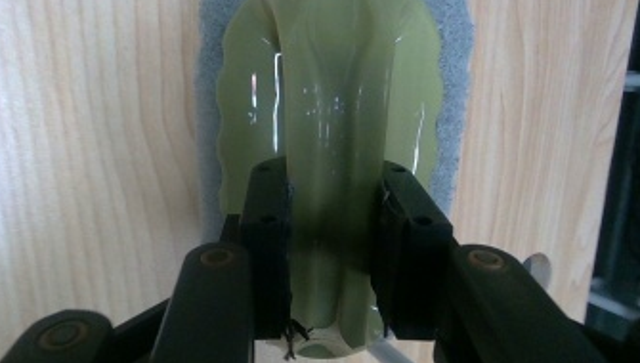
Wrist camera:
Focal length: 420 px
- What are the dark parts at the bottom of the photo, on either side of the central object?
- They are the black fingers of a gripper.
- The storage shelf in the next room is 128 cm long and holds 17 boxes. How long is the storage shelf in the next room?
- The storage shelf is 128 cm long.
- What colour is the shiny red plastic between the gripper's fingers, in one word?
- Green
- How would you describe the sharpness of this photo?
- Slightly soft and grainy
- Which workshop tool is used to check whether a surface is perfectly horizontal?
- A spirit level is used to check that a surface is horizontal.
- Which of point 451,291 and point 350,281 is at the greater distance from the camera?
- point 350,281
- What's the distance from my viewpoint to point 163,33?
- about 16.1 cm
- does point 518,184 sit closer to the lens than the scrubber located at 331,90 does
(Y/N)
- N
